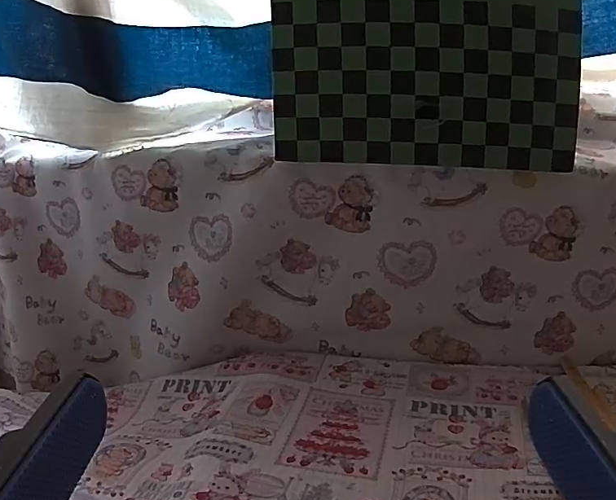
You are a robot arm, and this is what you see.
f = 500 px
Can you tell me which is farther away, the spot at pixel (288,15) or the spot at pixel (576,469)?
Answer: spot at pixel (288,15)
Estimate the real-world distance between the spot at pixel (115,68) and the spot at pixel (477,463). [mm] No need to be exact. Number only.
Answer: 353
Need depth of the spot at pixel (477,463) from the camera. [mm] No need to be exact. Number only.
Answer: 241
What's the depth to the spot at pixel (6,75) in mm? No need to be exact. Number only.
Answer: 313
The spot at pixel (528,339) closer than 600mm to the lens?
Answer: Yes.
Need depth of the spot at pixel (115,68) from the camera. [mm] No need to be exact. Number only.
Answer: 333
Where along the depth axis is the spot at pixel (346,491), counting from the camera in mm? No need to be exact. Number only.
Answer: 228
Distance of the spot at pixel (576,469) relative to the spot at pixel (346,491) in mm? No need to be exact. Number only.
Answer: 173
